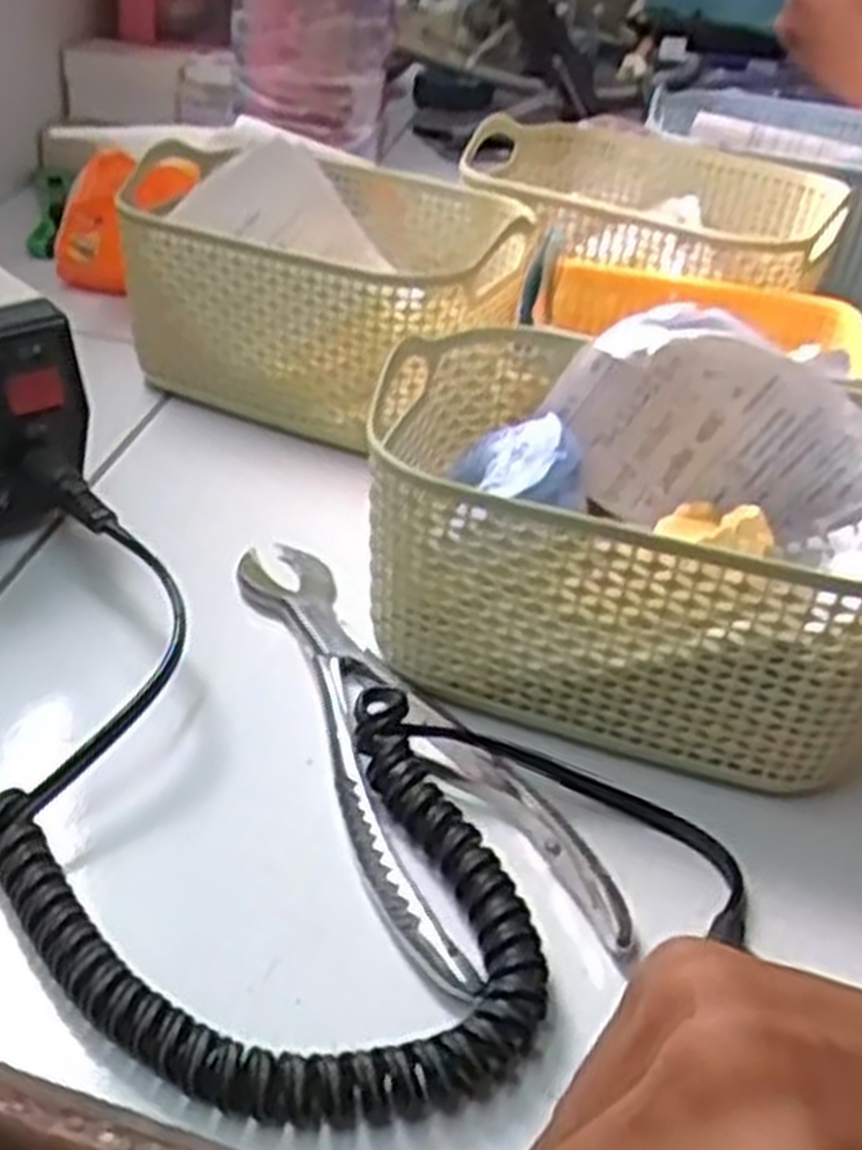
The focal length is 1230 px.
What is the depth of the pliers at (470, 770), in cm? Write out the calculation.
Edges: (285, 546), (621, 966)
Actual size across the line of sight ≈ 16.2 cm
Size in the image = √((621 − 285)² + (966 − 546)²) = 538 px
Distance from the camera = focal length × actual size ÷ size in the image = 1230 × 16.2 ÷ 538 = 37.0 cm
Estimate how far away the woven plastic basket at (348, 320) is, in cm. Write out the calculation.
Edges: (117, 220), (516, 309)
Actual size across the line of sight ≈ 18.2 cm
Size in the image = √((516 − 117)² + (309 − 220)²) = 409 px
Distance from the camera = focal length × actual size ÷ size in the image = 1230 × 18.2 ÷ 409 = 54.7 cm
